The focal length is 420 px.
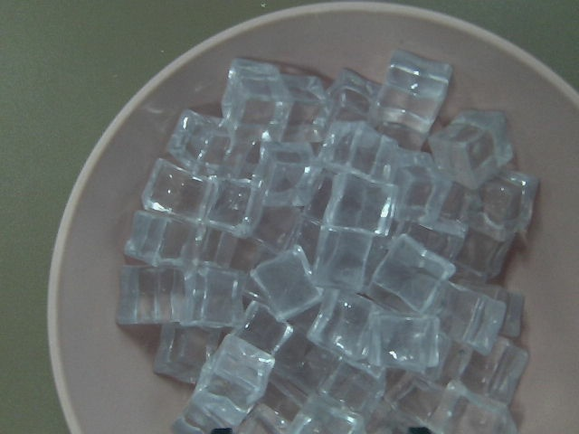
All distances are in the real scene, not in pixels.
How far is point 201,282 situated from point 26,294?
0.137 metres

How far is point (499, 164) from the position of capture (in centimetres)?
16.7

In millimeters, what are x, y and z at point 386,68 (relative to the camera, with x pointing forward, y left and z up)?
(165, -38, 59)

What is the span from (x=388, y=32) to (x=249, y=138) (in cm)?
6.6

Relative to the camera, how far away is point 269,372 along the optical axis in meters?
0.172

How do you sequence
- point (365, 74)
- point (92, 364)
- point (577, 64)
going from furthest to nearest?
point (577, 64) → point (365, 74) → point (92, 364)

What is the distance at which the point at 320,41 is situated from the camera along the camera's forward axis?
157 millimetres

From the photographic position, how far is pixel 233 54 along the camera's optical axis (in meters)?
0.155

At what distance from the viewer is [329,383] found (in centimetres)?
17.4

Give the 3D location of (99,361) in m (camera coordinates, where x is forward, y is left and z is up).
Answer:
(0.150, 0.068, -0.050)

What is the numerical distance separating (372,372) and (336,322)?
0.082 ft

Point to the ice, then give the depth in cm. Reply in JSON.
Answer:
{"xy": [290, 271], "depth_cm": 17.1}

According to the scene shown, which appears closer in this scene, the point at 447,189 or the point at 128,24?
the point at 447,189

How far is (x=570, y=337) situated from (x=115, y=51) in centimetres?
27.9

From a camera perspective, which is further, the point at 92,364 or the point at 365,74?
the point at 365,74

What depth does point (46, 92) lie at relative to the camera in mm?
258

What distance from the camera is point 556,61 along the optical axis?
0.235 meters

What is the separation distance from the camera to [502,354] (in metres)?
0.170
